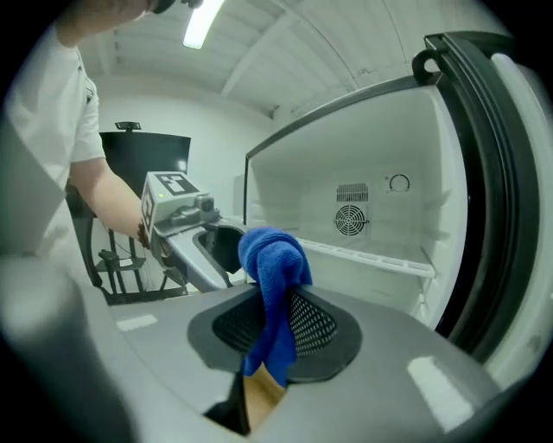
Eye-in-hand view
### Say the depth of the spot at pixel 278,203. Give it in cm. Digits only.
39.5

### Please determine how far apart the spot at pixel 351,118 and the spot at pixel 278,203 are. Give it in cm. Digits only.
29.0

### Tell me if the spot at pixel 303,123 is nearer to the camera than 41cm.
Yep.

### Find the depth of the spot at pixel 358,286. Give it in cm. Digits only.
16.2

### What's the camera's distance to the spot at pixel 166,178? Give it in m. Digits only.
0.142

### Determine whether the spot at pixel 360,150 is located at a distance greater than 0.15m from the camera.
Yep.

